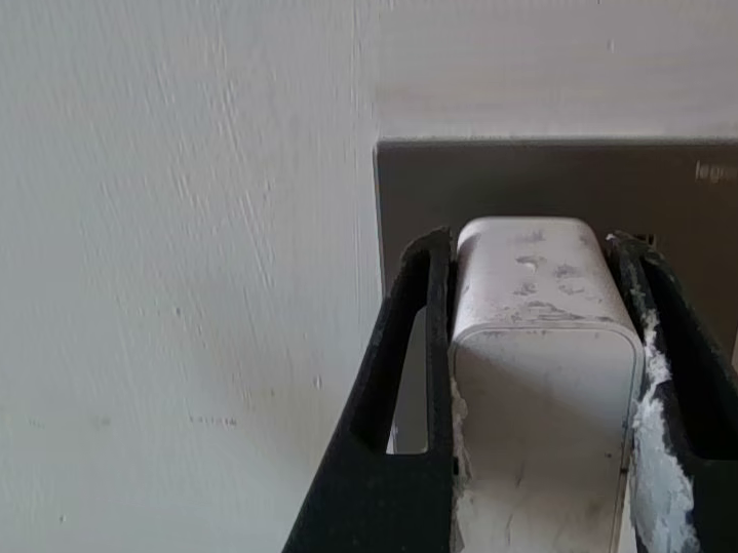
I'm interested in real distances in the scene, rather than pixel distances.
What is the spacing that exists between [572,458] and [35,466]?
0.532 feet

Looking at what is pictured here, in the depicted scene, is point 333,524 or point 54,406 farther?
point 54,406

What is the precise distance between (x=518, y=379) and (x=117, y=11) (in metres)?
0.115

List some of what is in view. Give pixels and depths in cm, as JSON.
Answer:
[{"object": "adapter", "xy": [546, 337], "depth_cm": 8.8}, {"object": "wall socket", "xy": [698, 202], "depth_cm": 13.8}]

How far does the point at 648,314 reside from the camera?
0.094 metres

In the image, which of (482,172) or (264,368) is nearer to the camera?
(482,172)

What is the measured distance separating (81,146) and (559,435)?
124mm

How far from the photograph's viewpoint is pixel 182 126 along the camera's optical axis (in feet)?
0.509

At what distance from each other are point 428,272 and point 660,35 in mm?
72

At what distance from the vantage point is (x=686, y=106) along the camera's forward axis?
13.5cm

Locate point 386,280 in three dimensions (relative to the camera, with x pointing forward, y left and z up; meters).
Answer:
(0.156, -0.004, -0.001)

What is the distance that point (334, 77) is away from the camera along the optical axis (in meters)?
0.145

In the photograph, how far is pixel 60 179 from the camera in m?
0.165

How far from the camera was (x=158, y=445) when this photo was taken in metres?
0.192

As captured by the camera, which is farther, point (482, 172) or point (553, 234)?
point (482, 172)

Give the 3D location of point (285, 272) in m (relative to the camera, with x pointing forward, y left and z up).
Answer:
(0.166, 0.019, 0.001)

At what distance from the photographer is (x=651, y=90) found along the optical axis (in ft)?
0.445

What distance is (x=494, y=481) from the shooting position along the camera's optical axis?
0.102 metres
